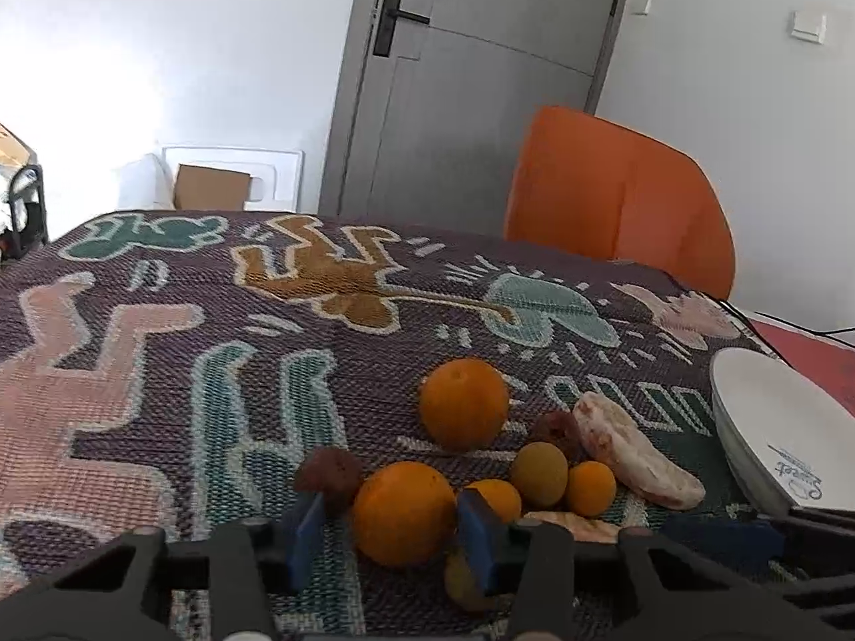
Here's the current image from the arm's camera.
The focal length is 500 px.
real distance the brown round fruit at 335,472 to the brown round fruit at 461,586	5.9 centimetres
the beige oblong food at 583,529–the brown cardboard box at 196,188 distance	156.1 centimetres
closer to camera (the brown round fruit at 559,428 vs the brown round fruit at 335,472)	the brown round fruit at 335,472
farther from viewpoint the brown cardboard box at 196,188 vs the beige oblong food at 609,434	the brown cardboard box
